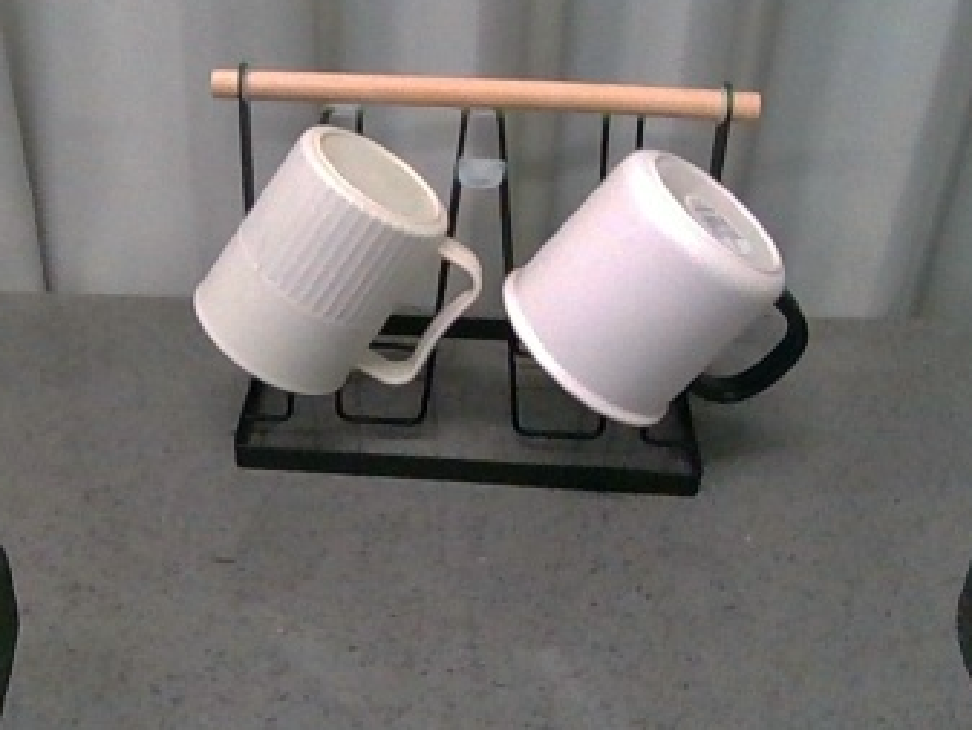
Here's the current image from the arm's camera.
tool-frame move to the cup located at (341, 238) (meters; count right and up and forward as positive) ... -0.022, -0.140, 0.352
